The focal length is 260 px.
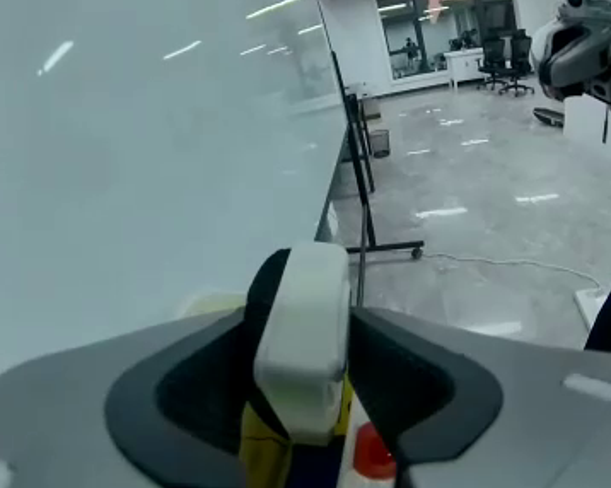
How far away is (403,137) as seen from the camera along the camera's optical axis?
9.858 ft

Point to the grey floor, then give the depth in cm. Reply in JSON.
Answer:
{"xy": [487, 202], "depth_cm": 163.8}

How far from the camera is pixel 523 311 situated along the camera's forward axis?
1007 mm

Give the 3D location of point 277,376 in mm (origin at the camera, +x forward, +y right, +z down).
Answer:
(76, -8, 40)

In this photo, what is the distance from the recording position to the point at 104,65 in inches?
3.90

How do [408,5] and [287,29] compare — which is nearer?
[287,29]

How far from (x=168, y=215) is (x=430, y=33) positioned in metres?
6.036

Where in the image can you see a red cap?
(374, 449)

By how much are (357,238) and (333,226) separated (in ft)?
0.638

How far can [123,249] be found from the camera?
12.6 centimetres

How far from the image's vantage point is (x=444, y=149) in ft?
8.062

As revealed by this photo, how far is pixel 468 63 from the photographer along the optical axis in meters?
4.024

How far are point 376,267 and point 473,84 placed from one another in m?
5.590

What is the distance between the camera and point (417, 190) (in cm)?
200.4

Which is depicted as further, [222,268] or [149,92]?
[222,268]

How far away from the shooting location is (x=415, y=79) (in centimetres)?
443.9

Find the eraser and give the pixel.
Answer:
(302, 304)

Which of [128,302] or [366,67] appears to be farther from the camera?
[366,67]

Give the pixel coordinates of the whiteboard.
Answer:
[43,77]

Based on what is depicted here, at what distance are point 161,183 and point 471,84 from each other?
6.586 m

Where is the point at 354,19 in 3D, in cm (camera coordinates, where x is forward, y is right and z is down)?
(377.5, 100.3, -431.4)
